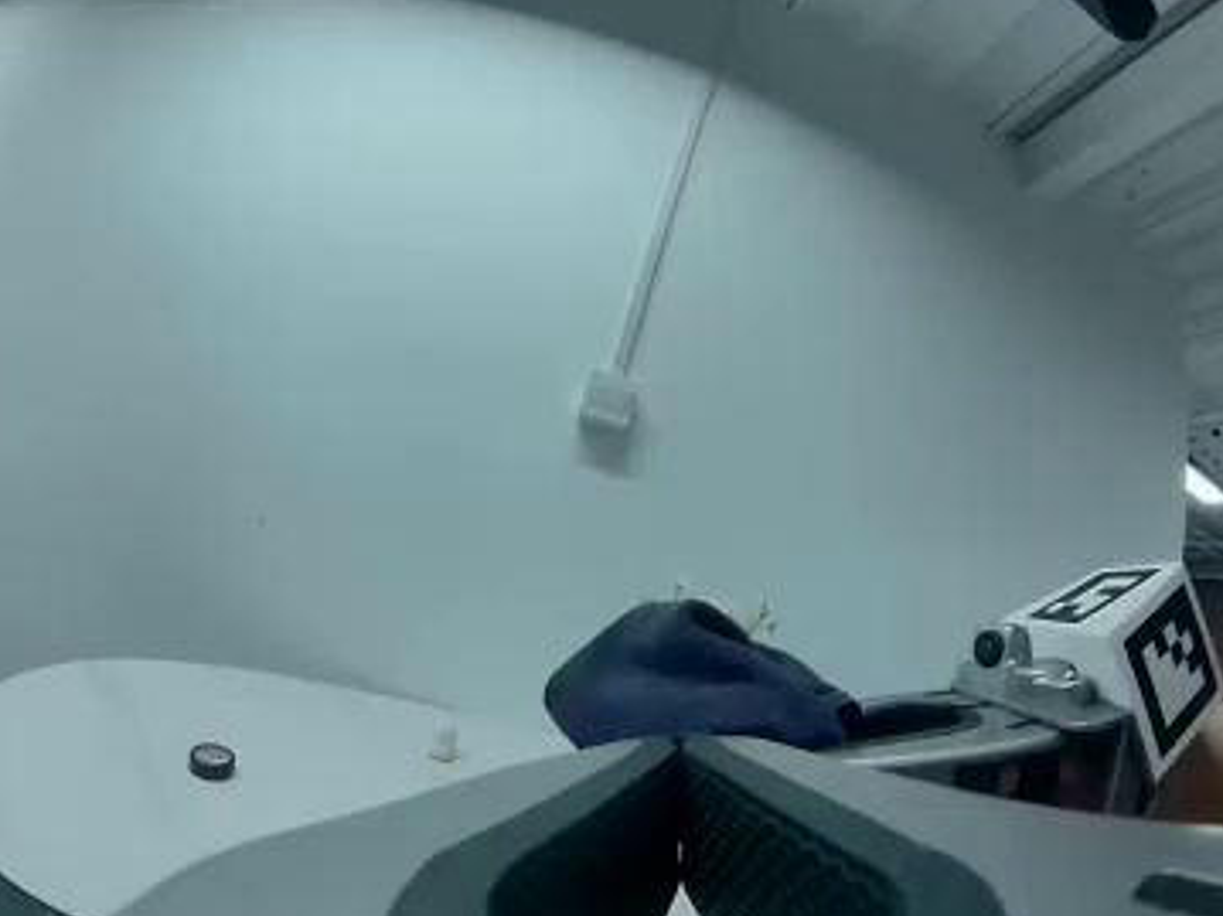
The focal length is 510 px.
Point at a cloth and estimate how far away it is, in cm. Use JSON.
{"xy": [666, 665], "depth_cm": 19.7}
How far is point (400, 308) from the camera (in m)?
0.809
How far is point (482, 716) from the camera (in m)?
0.806
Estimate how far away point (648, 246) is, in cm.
93.6
